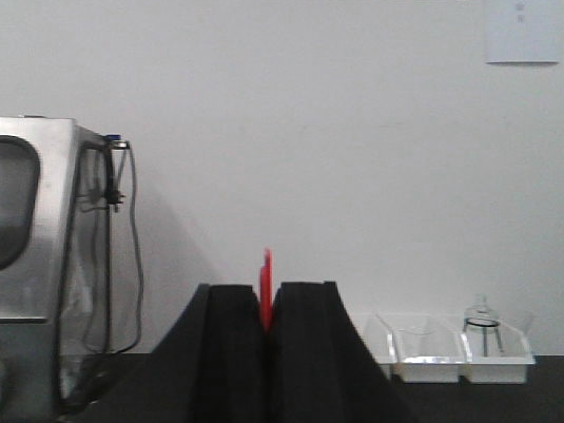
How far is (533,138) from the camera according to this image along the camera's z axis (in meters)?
1.44

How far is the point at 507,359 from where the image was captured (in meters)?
1.23

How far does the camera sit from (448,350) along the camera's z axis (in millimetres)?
1273

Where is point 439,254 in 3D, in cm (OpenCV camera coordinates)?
(42.4, 11.6, 143.6)

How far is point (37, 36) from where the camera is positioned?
1344mm

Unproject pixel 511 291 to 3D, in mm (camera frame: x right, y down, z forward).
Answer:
(620, 215, 1450)

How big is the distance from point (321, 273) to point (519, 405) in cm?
53.7

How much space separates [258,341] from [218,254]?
131.8 cm

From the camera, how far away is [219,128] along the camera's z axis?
1.39 meters

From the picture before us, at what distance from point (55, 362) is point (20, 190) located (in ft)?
0.98

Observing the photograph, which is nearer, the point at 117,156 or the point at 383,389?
the point at 383,389

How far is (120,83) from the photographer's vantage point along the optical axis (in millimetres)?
1364

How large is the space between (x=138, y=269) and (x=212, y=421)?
1.36m

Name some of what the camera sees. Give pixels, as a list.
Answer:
- red spoon [266,272]

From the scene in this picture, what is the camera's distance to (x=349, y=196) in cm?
141.5

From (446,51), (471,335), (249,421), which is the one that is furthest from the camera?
(446,51)

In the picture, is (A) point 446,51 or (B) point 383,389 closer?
(B) point 383,389

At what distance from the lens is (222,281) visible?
140.3 centimetres
